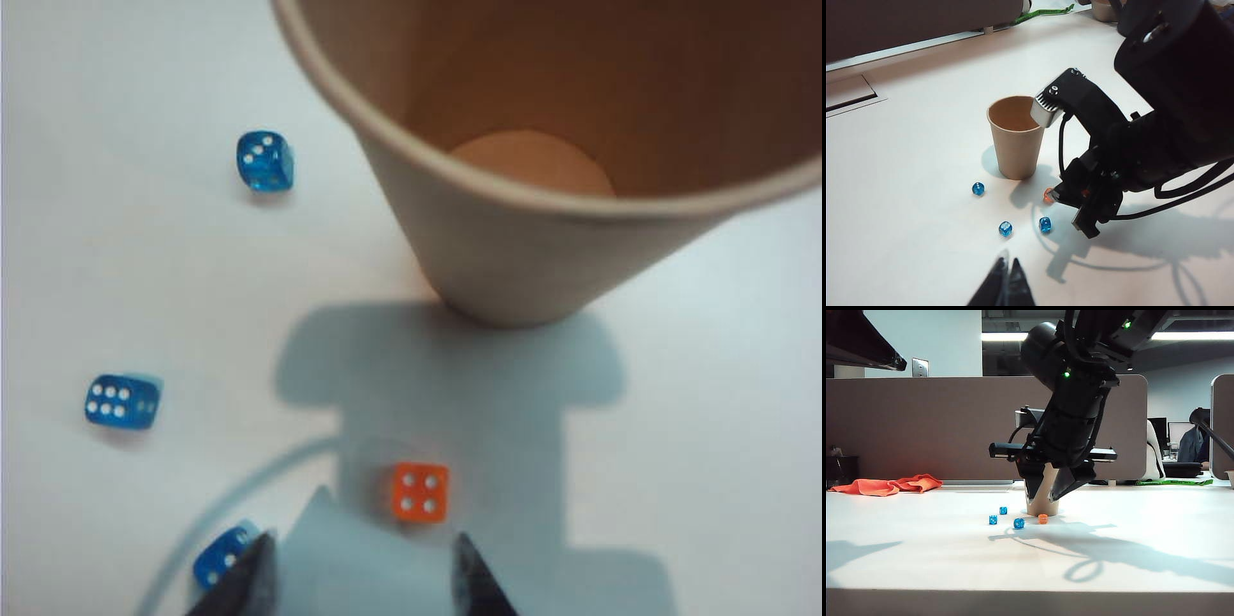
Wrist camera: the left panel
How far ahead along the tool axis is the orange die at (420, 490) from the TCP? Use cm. 2.4
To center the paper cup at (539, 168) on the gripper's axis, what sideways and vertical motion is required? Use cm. 3.8 right, then 3.3 up
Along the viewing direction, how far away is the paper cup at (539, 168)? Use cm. 15.0
